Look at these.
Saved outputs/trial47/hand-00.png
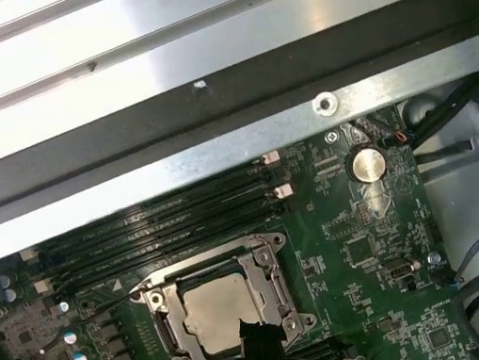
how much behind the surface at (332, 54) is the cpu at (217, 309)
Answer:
5.8 inches
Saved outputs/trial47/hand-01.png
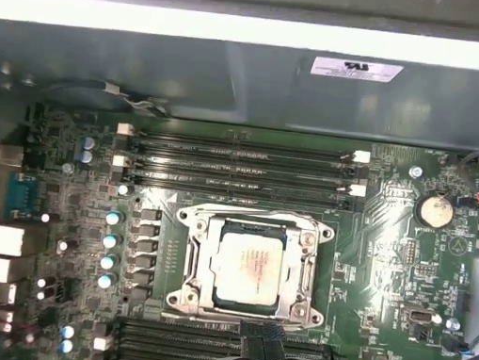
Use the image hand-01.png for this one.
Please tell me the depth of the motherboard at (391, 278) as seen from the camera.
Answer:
9.4 inches
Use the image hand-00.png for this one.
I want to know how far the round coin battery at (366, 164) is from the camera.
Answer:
8.9 inches
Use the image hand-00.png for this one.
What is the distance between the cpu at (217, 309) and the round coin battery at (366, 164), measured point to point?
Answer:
5.0 inches
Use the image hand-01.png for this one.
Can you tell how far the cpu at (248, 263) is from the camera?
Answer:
9.3 inches
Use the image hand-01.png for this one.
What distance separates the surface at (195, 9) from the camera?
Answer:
3.9 inches
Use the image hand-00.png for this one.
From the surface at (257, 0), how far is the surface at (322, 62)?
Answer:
7.7 inches
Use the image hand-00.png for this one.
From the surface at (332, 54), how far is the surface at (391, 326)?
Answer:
8.4 inches
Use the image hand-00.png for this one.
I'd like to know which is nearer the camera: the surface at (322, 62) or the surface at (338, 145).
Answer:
the surface at (322, 62)
